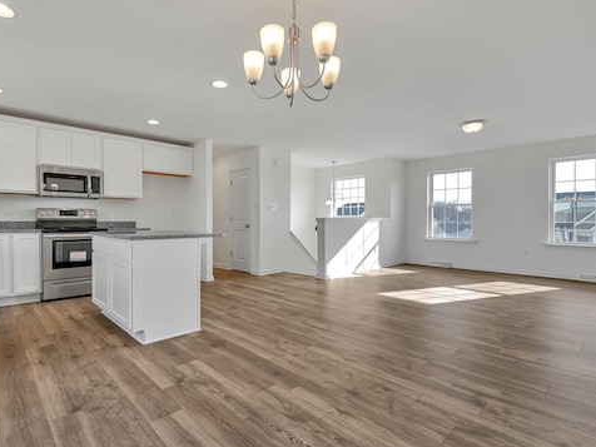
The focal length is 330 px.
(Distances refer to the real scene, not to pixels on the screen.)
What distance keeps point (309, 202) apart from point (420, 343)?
6.87 meters

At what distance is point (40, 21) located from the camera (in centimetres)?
213

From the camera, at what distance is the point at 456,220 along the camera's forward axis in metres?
7.64

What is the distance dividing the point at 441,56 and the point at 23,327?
4.62 metres

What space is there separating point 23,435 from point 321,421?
58.8 inches

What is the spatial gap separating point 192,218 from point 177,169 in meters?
0.91

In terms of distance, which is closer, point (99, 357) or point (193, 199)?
point (99, 357)

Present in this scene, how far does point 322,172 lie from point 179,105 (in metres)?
6.12

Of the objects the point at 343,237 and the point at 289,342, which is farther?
the point at 343,237

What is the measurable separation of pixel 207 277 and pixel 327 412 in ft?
13.3

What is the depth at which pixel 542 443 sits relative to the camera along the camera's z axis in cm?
170

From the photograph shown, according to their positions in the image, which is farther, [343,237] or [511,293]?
[343,237]

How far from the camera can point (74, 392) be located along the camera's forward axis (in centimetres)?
188

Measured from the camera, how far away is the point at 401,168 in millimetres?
8252

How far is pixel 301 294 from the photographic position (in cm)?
468

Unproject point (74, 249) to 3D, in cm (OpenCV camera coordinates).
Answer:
(-299, 35, 410)

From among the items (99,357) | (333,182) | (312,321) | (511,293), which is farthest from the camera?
(333,182)

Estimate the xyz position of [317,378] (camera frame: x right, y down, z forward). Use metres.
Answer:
(0.12, 1.04, 2.23)

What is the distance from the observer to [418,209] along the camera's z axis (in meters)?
8.14

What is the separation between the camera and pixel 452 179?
25.2 feet

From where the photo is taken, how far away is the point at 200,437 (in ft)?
5.13

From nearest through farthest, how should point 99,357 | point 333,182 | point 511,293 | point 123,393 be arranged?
point 123,393
point 99,357
point 511,293
point 333,182

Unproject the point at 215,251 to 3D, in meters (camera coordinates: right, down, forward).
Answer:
(-1.90, 0.63, 7.34)
